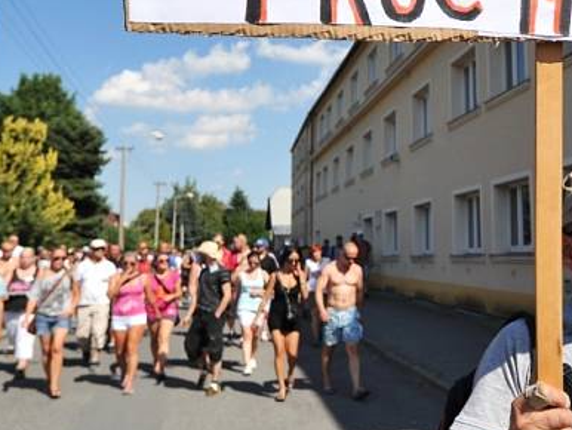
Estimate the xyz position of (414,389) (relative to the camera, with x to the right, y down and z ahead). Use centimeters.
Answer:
(166, 223, 886)

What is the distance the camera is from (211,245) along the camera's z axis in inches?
370

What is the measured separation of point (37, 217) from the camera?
29.9 metres

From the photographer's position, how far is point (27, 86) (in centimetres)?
4699

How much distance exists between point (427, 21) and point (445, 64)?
17149mm

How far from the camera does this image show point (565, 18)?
1753 millimetres

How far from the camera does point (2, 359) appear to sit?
1231 cm

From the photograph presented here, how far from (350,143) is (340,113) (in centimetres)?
361

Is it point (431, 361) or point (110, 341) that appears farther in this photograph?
point (110, 341)

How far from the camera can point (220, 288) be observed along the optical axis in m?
9.11

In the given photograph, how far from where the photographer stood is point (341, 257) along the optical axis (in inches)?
337

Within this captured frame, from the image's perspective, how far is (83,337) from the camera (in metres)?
10.9

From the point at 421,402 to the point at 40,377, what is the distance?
5.51 meters

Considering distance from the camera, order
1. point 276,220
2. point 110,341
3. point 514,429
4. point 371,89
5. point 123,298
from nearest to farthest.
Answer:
point 514,429, point 123,298, point 110,341, point 371,89, point 276,220

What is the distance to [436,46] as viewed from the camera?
19.0 metres

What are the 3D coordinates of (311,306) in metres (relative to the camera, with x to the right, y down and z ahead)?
(0.59, 1.91, 14.77)

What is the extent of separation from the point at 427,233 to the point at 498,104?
6.45 metres

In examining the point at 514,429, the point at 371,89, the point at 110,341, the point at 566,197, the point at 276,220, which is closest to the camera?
the point at 514,429

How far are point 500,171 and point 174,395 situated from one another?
361 inches

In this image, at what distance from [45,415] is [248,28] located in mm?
7069

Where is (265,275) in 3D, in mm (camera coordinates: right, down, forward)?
(-276, 911, 10832)

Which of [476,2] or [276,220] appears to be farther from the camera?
[276,220]

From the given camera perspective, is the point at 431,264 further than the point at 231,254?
Yes
